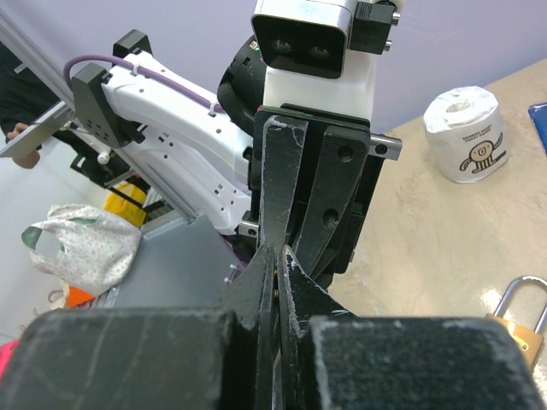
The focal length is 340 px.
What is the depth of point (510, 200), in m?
0.49
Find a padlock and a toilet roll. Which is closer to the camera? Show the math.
Padlock: pixel (528, 339), depth ≈ 35.9 cm
Toilet roll: pixel (462, 119), depth ≈ 48.1 cm
Comparison: 35.9 < 48.1
Closer to the camera: padlock
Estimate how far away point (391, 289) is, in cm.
49.3
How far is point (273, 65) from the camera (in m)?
0.17
